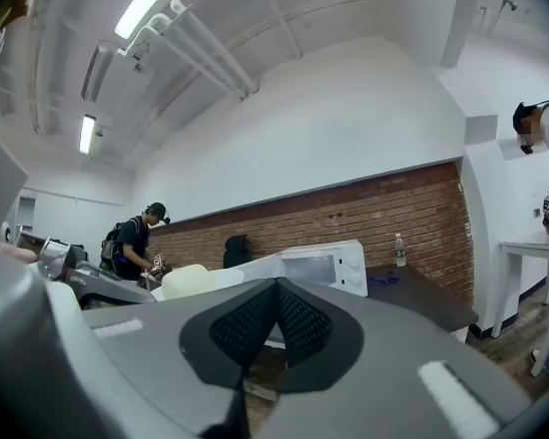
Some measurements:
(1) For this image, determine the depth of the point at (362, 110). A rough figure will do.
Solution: 95 centimetres.
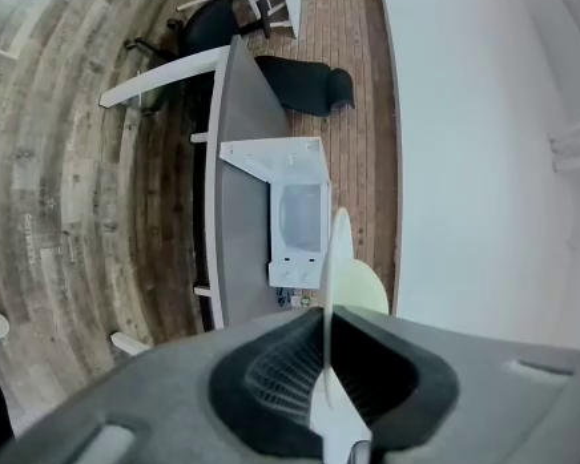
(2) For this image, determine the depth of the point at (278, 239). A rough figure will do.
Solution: 87 centimetres.
